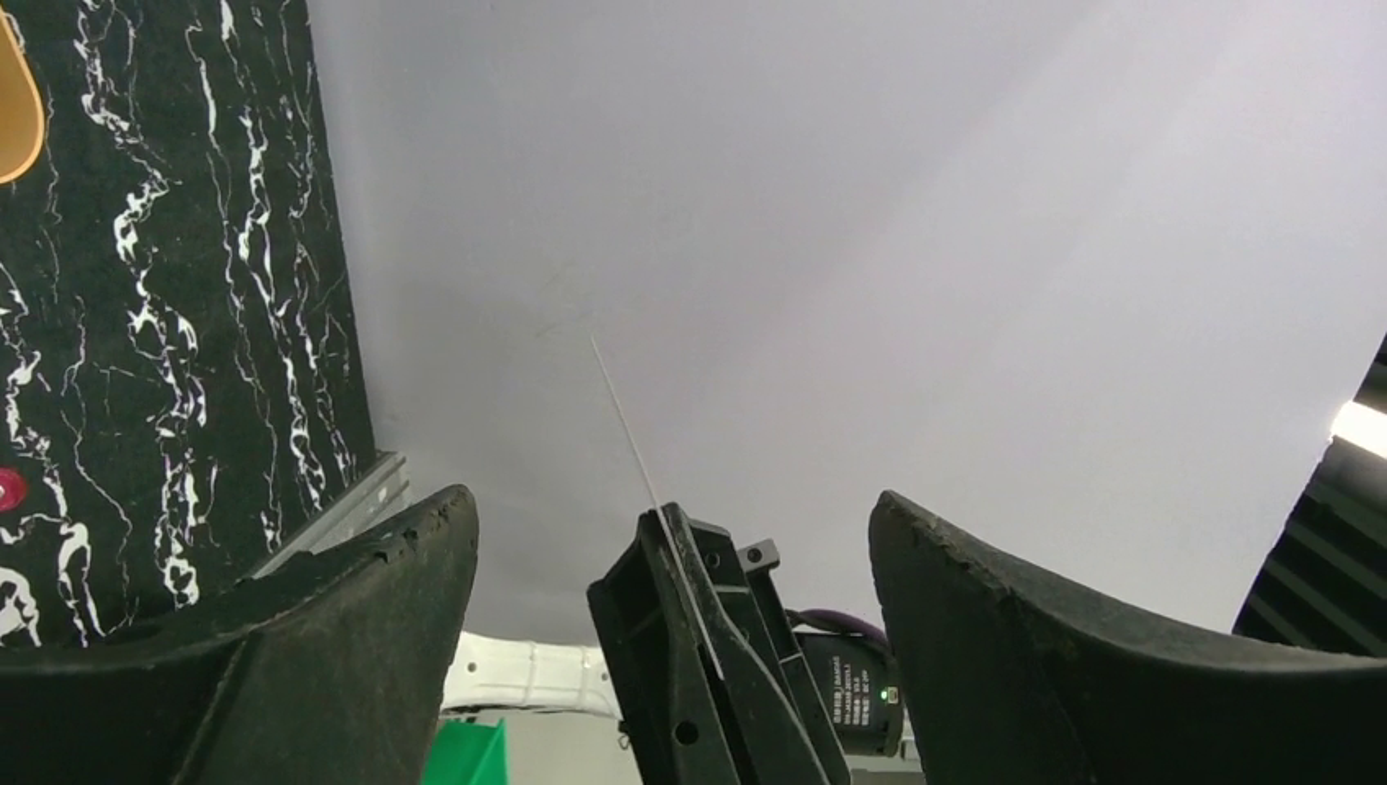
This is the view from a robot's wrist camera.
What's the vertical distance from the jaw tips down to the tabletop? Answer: I'd estimate 36.3cm.
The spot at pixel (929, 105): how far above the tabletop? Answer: Its height is 53.9cm.
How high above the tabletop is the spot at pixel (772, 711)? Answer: Its height is 39.1cm.
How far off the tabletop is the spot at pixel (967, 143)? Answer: It's 57.4cm up.
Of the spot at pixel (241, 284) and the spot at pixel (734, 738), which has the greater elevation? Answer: It's the spot at pixel (734, 738).
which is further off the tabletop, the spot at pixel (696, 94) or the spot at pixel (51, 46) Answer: It's the spot at pixel (696, 94).
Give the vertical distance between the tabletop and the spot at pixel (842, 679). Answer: It's 43.0cm up.
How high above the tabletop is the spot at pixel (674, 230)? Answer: Its height is 31.6cm.
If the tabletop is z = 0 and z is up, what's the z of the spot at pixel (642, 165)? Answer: It's 28.5cm up.
